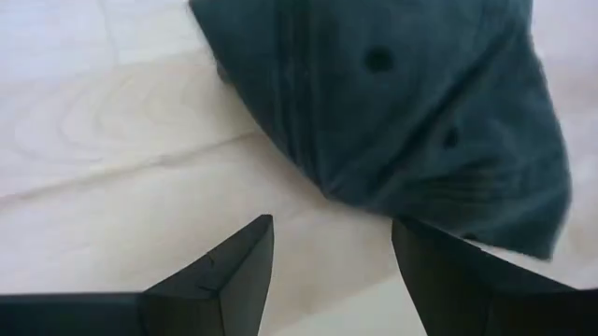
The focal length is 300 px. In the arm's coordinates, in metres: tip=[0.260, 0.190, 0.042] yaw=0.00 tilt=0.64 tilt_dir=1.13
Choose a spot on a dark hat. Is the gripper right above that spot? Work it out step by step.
Dark hat: at (391, 87)
Going straight down, the gripper lands at: (292, 228)
Error right in the picture ≈ 0.021 m
Error up in the picture ≈ 0.050 m
Picture right, in the arm's axes = (cos(yaw), sin(yaw)) = (cos(0.00), sin(0.00)) = (1.000, 0.000)
Picture up, in the arm's axes = (-sin(yaw), cos(yaw)) = (0.000, 1.000)
Move = error right × picture right + error up × picture up = 0.021 × (1.000, 0.000) + 0.050 × (0.000, 1.000) = (0.021, 0.050) m
Goal = tip + move = (0.260, 0.190) + (0.021, 0.050) = (0.281, 0.240) m
Length of the move = √(0.021² + 0.050²) = 0.054 m
Lined up (within 0.02 m)? 0.054 ≥ 0.02, so no
